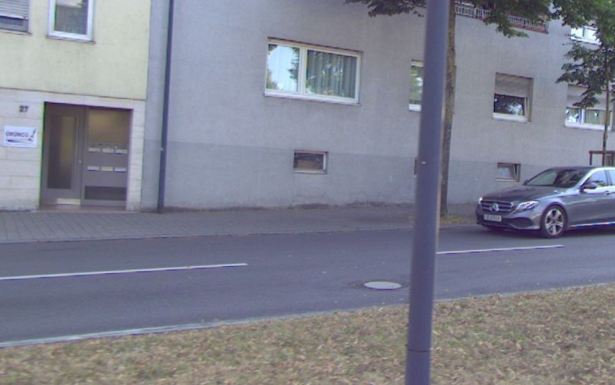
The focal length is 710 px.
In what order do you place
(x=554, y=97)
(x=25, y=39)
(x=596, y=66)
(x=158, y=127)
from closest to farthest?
1. (x=25, y=39)
2. (x=158, y=127)
3. (x=596, y=66)
4. (x=554, y=97)

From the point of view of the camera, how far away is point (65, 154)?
16.9m

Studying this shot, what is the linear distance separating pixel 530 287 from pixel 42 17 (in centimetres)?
1178

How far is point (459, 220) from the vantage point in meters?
16.0

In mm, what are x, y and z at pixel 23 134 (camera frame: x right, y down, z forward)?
(-5651, -1142, 15003)

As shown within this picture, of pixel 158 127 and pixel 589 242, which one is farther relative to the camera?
pixel 158 127

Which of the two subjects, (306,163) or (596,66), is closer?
(306,163)

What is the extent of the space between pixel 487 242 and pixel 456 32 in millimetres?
9513

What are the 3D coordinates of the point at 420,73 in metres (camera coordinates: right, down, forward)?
(0.57, -0.57, 3.48)

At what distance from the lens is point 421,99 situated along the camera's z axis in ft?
11.4

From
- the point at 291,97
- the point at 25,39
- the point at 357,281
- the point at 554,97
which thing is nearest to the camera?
the point at 357,281

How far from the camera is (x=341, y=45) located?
18163mm

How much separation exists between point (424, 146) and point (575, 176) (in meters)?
13.9

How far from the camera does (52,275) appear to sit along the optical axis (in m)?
8.53

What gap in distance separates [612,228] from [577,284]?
339 inches

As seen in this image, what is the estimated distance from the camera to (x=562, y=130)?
22.1m

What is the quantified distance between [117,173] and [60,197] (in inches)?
52.2

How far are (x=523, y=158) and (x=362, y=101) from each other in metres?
6.17

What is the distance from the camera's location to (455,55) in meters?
19.8

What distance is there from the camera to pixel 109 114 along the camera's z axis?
668 inches

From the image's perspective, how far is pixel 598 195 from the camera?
14481 mm

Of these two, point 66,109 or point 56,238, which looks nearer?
point 56,238

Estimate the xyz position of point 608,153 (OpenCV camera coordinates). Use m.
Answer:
(8.73, -1.05, 19.64)
